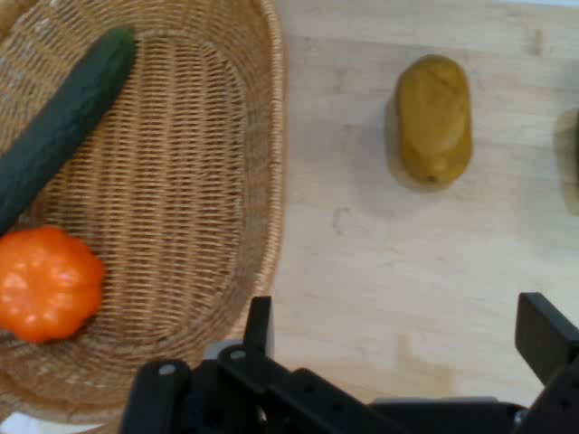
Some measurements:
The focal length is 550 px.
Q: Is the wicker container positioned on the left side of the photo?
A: Yes, it is.
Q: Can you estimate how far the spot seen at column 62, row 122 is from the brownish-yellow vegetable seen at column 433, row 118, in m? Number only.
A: 0.270
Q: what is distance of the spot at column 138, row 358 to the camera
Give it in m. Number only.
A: 0.406
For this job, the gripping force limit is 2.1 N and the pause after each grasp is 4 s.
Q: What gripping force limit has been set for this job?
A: 2.1 N
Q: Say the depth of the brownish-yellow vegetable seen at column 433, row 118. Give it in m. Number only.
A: 0.365
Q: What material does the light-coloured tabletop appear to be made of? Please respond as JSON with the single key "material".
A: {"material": "wood"}
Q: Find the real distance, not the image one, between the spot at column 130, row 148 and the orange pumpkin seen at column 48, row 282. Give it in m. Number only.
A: 0.133
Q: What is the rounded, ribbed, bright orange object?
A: A pumpkin
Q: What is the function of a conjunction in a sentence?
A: A conjunction joins words, phrases or clauses together.
